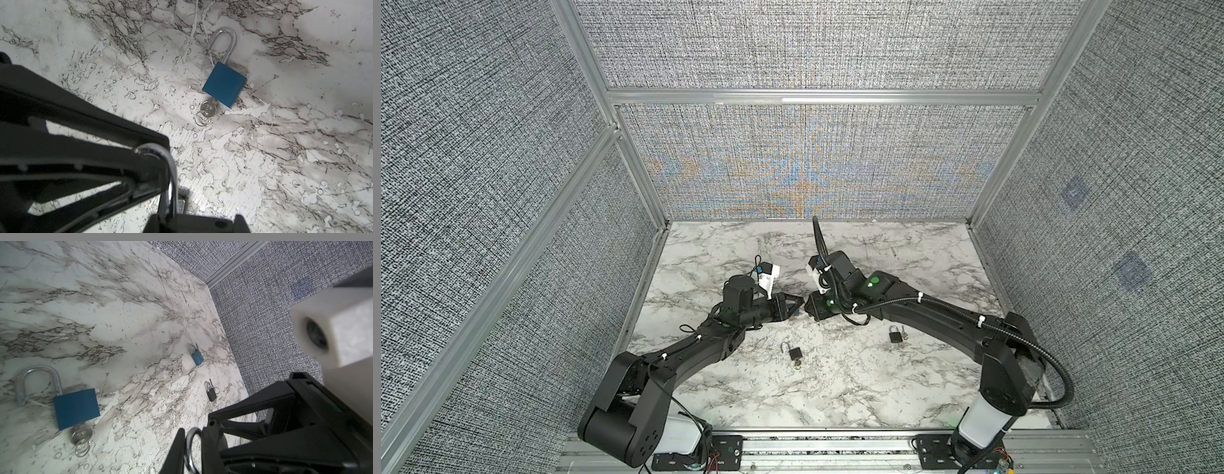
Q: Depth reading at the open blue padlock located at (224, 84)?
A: 222 mm.
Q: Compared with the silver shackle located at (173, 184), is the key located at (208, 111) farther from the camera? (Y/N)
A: Y.
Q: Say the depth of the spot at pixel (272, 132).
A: 216 mm.
